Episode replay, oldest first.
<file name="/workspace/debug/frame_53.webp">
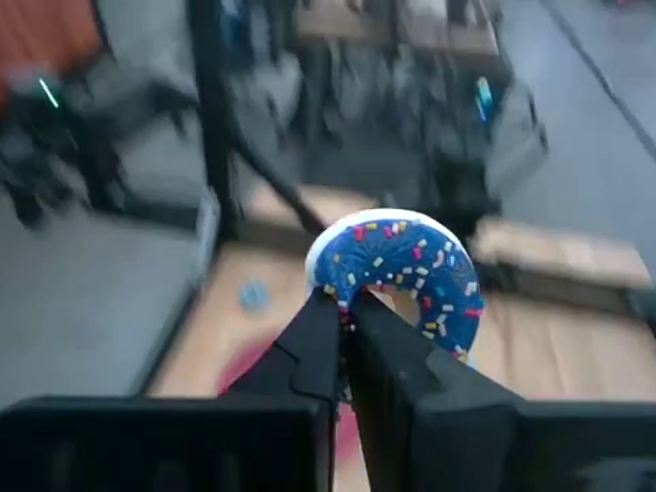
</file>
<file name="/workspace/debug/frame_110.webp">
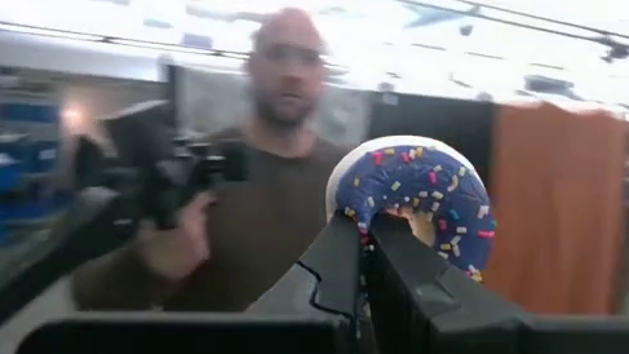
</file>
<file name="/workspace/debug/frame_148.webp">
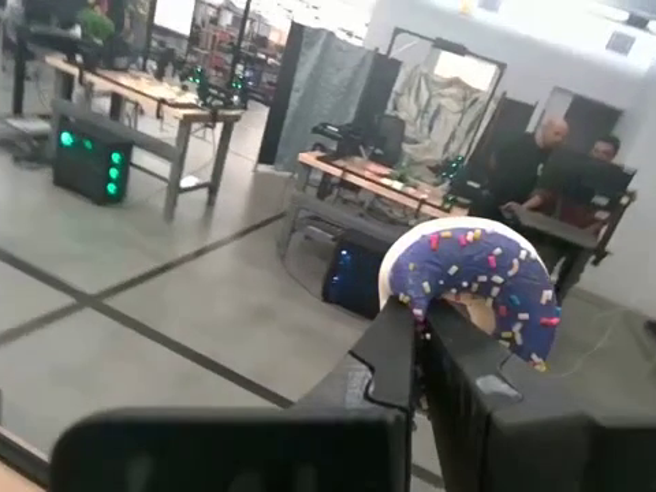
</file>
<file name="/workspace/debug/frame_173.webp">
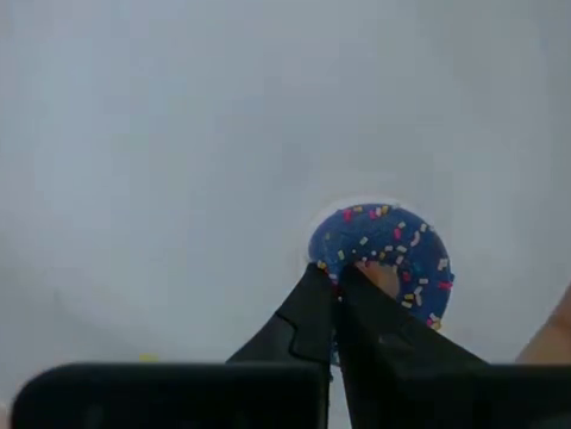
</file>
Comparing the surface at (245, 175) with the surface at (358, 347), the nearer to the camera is the surface at (358, 347).
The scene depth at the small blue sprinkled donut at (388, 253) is 0.1 meters.
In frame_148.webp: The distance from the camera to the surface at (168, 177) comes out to 3.2 meters.
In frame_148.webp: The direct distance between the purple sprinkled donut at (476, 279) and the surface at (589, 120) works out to 4.4 meters.
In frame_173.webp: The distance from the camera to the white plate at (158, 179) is 0.1 meters.
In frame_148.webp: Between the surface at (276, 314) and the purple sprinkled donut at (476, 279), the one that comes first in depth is the purple sprinkled donut at (476, 279).
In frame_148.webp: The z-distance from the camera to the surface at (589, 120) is 3.7 meters.
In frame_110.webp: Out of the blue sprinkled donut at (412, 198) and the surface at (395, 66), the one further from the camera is the surface at (395, 66).
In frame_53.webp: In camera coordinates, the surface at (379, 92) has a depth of 2.4 meters.
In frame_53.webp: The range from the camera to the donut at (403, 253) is 0.1 meters.
